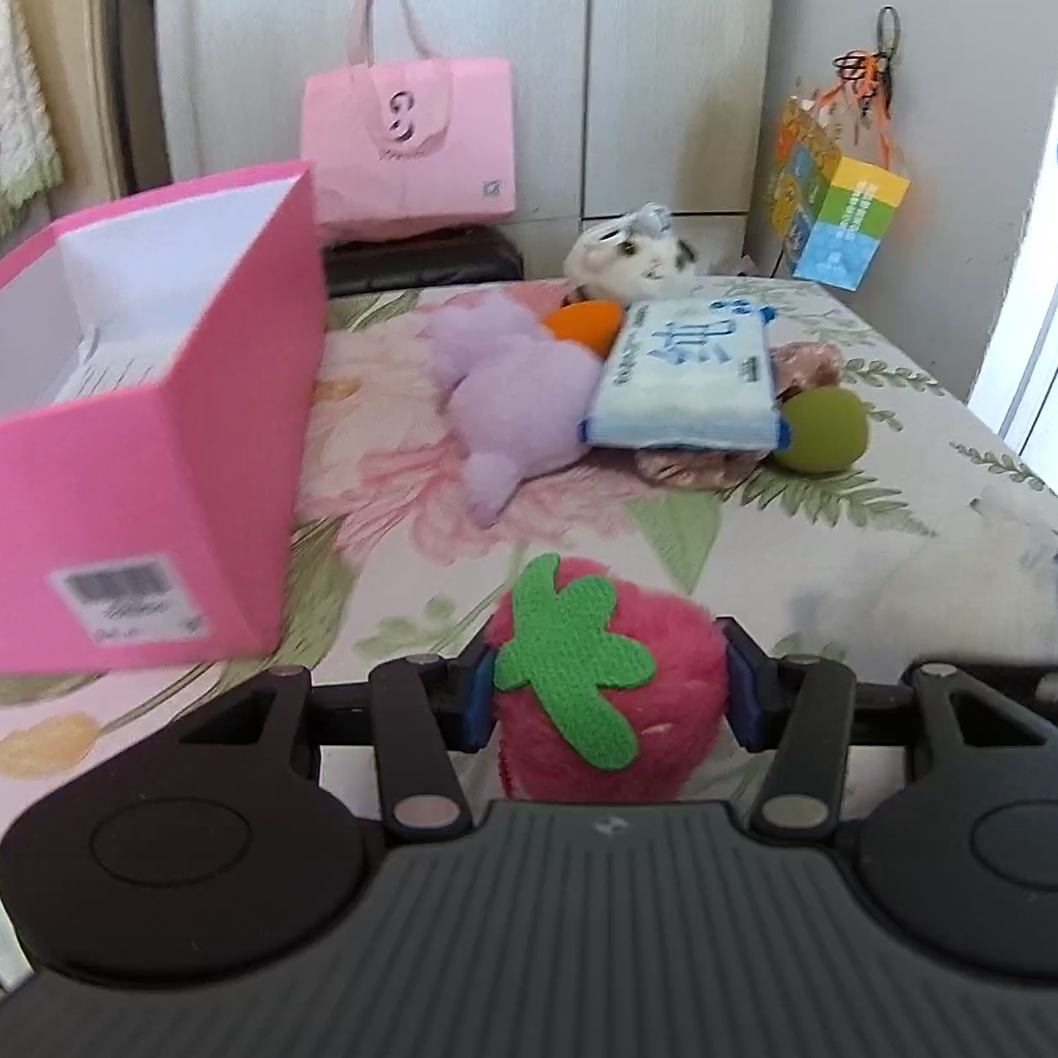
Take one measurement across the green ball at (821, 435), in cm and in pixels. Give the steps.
Real size ≈ 3.9 cm
Opposite edges: (821, 387), (821, 473)
Apparent size = 473 - 387 = 86 px
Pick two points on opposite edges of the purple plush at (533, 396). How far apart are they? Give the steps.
Real size ≈ 6.7 cm
Opposite edges: (450, 420), (599, 379)
Apparent size = √((599 - 450)² + (420 - 379)²) = 155 px
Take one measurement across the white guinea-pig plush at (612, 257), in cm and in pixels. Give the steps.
Real size ≈ 7.6 cm
Opposite edges: (564, 264), (691, 246)
Apparent size = √((691 - 564)² + (264 - 246)²) = 128 px
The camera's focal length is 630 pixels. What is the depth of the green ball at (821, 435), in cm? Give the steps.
Depth = focal length · real size / apparent size = 630 · 3.9 / 86 = 28.6 cm
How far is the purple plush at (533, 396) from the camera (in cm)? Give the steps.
Depth = focal length · real size / apparent size = 630 · 6.7 / 155 = 27.2 cm
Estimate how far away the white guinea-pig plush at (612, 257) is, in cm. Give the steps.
Depth = focal length · real size / apparent size = 630 · 7.6 / 128 = 37.4 cm
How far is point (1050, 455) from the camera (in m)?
0.764
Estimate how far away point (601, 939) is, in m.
0.043
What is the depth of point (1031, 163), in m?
0.498
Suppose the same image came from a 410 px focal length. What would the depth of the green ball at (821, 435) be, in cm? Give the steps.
Depth = focal length · real size / apparent size = 410 · 3.9 / 86 = 18.6 cm
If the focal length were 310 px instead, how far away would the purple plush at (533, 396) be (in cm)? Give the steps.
Depth = focal length · real size / apparent size = 310 · 6.7 / 155 = 13.4 cm
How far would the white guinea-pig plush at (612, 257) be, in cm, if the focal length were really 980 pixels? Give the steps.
Depth = focal length · real size / apparent size = 980 · 7.6 / 128 = 58.2 cm
